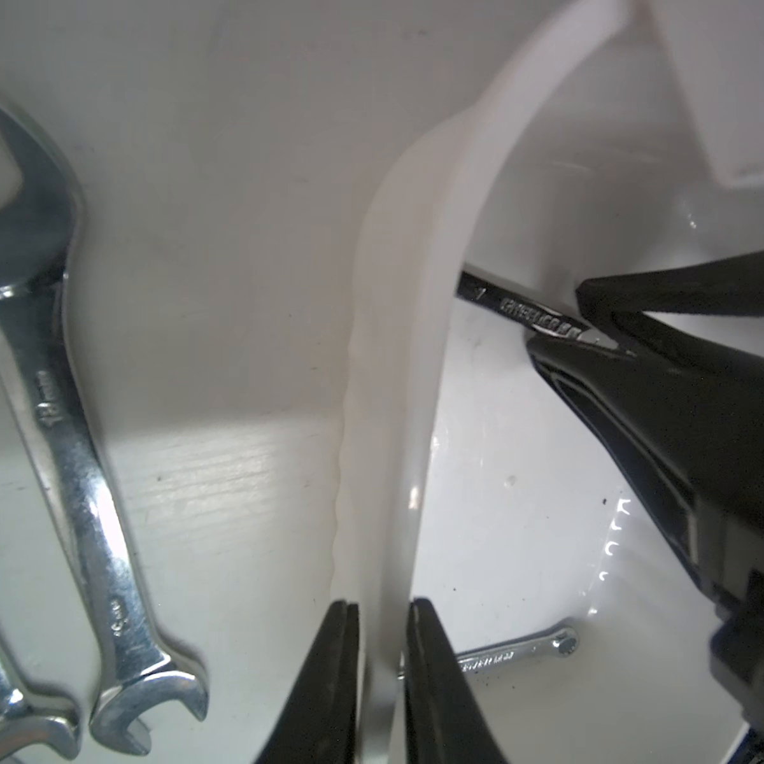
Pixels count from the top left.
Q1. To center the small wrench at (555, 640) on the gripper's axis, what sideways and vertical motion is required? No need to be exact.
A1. The sideways and vertical offset from the gripper's axis to the small wrench at (555, 640) is 8 centimeters to the right and 11 centimeters down.

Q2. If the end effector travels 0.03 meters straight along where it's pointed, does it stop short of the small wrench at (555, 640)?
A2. yep

